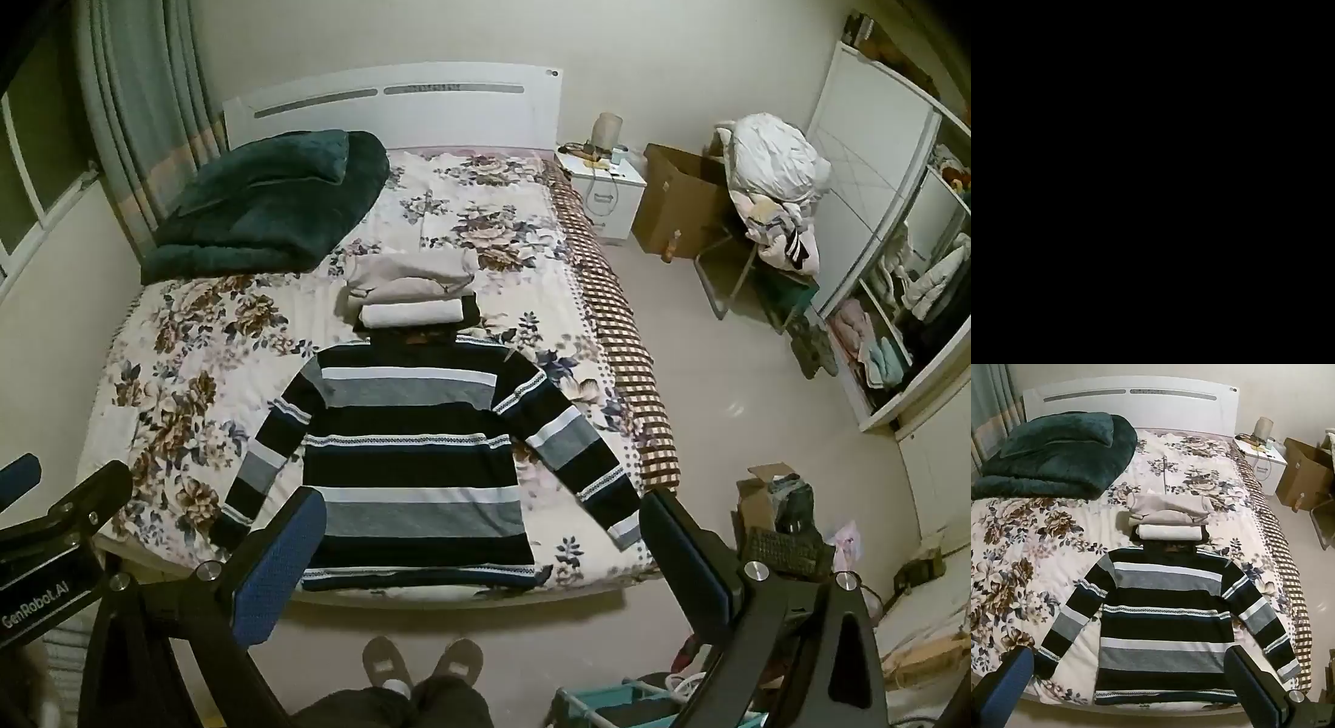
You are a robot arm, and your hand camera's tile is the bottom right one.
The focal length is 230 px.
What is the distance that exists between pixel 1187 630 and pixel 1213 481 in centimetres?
83.2

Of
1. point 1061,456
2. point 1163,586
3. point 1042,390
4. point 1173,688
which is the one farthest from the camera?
point 1042,390

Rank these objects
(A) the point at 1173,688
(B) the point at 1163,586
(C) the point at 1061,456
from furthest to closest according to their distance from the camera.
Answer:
1. (C) the point at 1061,456
2. (B) the point at 1163,586
3. (A) the point at 1173,688

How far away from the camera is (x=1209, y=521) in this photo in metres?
0.992

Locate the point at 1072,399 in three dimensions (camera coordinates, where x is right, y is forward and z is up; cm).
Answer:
(-58.0, 149.4, 119.2)

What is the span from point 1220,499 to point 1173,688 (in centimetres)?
86.9

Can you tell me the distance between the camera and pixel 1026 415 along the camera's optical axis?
1.551m

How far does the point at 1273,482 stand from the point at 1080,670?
191.8cm

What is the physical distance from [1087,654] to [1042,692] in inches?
7.46

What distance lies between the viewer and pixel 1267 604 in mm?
715

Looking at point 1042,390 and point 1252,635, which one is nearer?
point 1252,635

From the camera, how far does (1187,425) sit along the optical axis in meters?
1.649

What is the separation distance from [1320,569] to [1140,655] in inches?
64.63

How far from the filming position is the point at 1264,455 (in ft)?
5.157

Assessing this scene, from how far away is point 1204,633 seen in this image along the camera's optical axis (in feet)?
2.178

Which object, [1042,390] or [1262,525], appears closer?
[1262,525]

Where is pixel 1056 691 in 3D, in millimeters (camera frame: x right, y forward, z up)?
(-275, 533, -419)

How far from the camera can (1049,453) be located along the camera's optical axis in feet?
3.446

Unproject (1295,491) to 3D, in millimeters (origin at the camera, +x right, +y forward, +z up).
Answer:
(1261, 1739, 520)

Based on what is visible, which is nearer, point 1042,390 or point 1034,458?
point 1034,458

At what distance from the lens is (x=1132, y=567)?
794 mm

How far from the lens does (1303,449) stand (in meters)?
1.684

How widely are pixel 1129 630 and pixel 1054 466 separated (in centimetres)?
84.2
